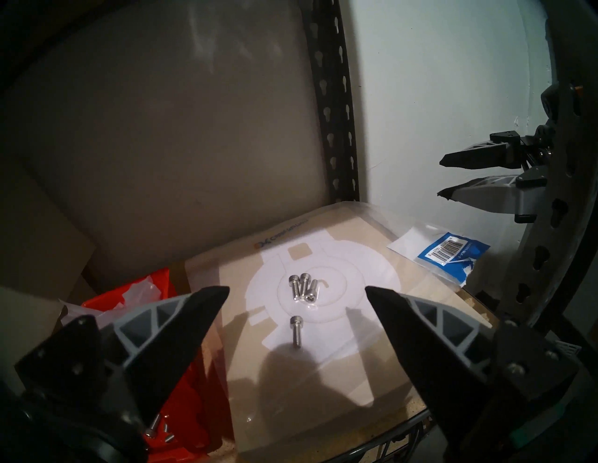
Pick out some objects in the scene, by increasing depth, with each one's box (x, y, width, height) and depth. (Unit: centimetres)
red plastic bin: [81, 268, 128, 195]; 10.4 cm
flat cardboard package: [185, 202, 302, 260]; 14.3 cm
clear plastic bag: [61, 276, 100, 53]; 16.2 cm
silver metal screw: [290, 316, 13, 32]; 16.9 cm
blue white plastic packet: [387, 224, 103, 63]; 18.4 cm
silver metal screw: [305, 279, 13, 24]; 18.8 cm
silver metal screw: [300, 273, 11, 26]; 20.2 cm
silver metal screw: [289, 275, 12, 26]; 20.6 cm

